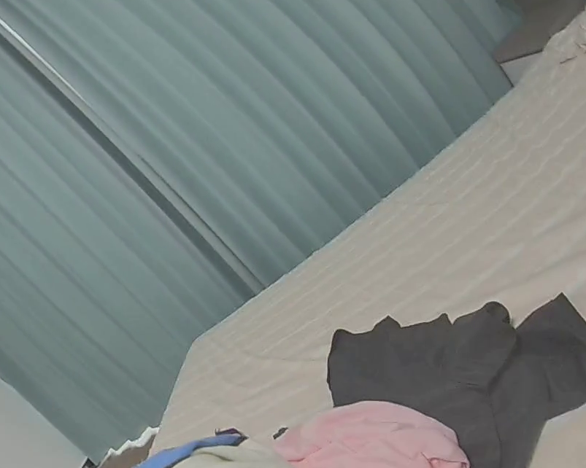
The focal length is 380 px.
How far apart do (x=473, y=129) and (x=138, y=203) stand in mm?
1261

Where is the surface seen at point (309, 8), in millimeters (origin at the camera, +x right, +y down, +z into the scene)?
(113, -844, 1390)

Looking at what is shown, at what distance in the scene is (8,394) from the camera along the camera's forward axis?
1648 mm

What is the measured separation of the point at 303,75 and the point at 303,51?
91 millimetres

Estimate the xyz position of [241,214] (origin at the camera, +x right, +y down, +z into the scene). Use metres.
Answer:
(-0.203, -0.080, 1.559)

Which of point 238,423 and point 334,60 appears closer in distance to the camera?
point 238,423

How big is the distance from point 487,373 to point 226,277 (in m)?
1.307

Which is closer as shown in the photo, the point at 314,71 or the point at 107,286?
the point at 314,71

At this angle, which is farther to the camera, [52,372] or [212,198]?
[52,372]

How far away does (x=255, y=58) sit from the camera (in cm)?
141.6

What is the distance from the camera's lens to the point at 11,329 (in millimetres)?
1627

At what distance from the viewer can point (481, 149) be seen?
3.376 feet

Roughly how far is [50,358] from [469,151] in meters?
2.095

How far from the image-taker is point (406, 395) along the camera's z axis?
0.452 m

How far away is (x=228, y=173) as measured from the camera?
1515 mm

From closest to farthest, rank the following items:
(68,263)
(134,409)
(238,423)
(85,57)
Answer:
(238,423), (85,57), (68,263), (134,409)

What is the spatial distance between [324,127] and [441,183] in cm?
58.8

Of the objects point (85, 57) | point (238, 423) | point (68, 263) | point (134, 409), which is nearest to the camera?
point (238, 423)

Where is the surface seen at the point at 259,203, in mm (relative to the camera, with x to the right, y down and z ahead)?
(-131, -122, 1553)

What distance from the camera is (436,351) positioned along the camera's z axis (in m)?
0.470

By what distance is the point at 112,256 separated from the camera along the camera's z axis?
1577 millimetres

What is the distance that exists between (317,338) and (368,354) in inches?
12.12

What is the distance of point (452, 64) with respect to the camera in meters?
1.488
